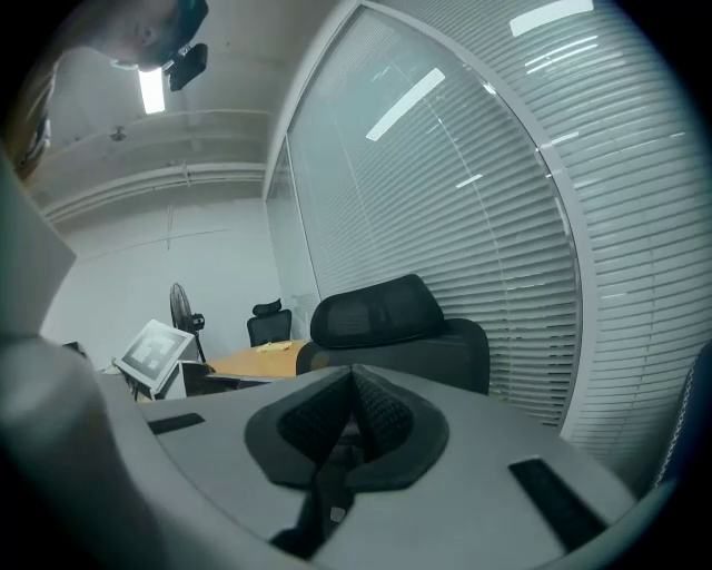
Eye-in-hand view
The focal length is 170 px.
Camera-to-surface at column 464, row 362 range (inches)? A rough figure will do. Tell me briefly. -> 12 inches.
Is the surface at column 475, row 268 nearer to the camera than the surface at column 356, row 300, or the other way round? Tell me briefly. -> It's the surface at column 475, row 268.
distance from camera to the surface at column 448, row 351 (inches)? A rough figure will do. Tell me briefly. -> 13 inches or so.
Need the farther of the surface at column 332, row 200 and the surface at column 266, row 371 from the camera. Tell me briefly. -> I'd go with the surface at column 332, row 200.
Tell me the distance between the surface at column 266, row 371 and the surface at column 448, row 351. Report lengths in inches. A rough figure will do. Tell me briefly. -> About 28 inches apart.
